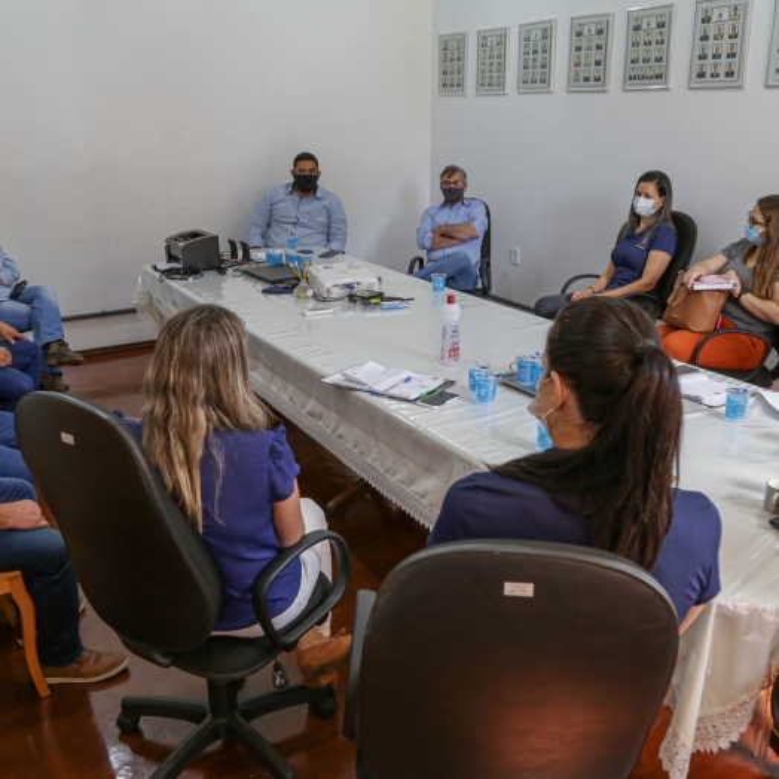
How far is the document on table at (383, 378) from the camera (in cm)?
230.7
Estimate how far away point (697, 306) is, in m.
3.184
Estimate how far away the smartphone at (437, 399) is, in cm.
215.4
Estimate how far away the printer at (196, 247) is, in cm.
395.3
